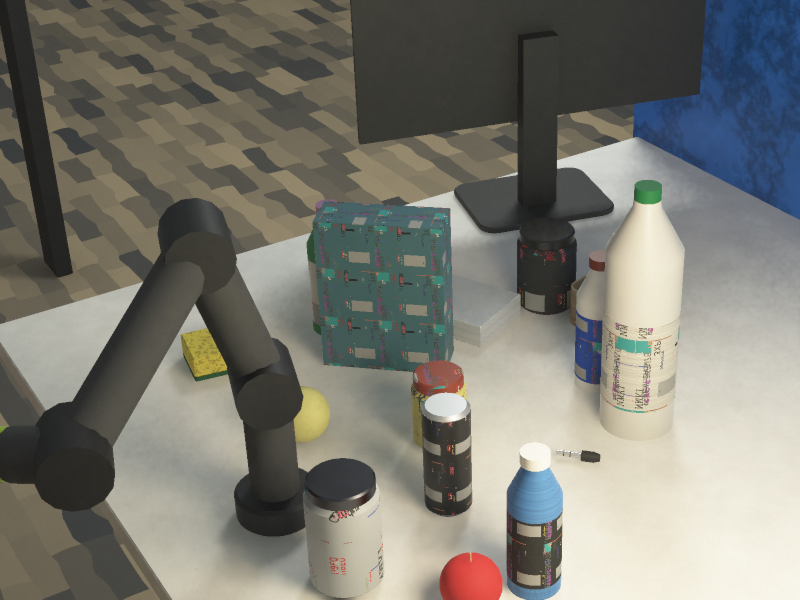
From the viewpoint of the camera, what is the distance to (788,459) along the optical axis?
5.324 ft

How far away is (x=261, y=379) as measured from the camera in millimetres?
1443

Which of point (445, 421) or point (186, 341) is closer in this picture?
point (445, 421)

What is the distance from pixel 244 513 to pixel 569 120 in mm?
2765

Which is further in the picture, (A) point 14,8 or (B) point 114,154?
(B) point 114,154

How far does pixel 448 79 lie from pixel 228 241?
0.809m

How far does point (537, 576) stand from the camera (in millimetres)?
1419

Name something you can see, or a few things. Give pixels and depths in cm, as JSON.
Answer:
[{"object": "plug", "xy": [582, 455], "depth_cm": 162.8}, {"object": "monitor", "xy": [519, 80], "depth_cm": 210.9}]

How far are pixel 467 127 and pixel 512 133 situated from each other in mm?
1939

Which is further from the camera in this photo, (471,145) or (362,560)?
(471,145)

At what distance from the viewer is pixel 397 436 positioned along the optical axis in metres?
1.693

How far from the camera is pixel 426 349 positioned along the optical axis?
5.883 ft

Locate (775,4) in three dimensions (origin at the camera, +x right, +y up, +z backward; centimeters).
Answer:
(54.6, 43.0, -205.5)

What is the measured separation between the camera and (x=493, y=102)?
6.971ft

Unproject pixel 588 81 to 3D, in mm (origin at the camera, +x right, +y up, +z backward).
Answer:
(287, 332, -2152)

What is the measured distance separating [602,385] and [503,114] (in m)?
0.610

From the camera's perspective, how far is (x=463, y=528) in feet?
5.049

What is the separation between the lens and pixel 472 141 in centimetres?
400.9
